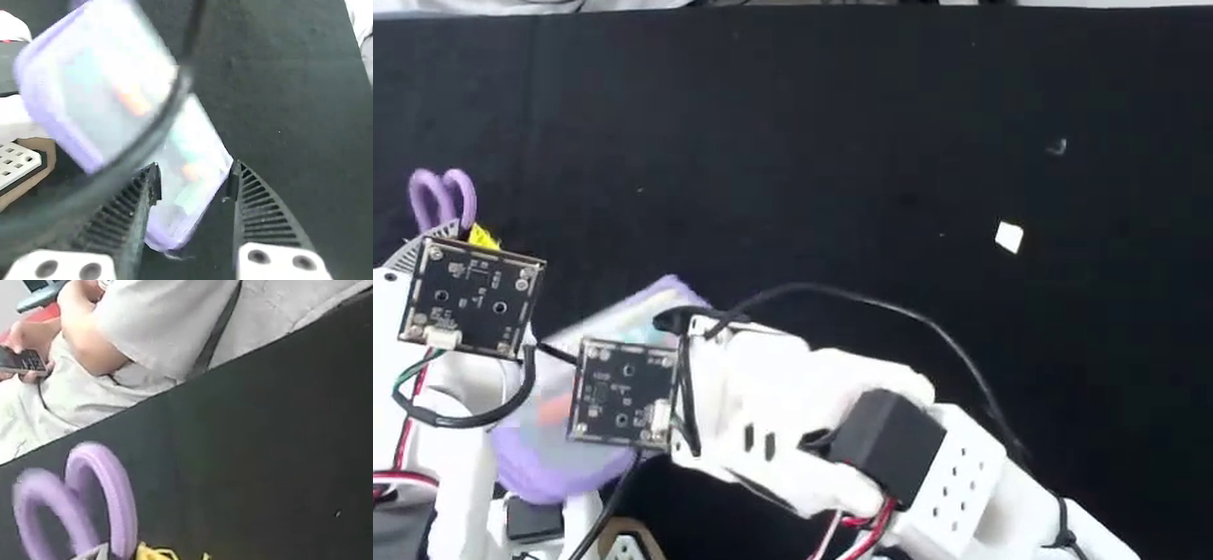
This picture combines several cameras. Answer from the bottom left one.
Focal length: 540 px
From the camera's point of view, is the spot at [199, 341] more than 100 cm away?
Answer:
no
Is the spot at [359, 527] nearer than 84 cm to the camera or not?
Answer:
yes
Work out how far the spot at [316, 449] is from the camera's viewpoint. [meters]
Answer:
0.443 m
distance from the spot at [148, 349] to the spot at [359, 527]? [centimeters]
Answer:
43.7 cm
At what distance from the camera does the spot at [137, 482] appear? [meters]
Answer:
0.502 m
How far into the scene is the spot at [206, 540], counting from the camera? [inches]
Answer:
16.9 in
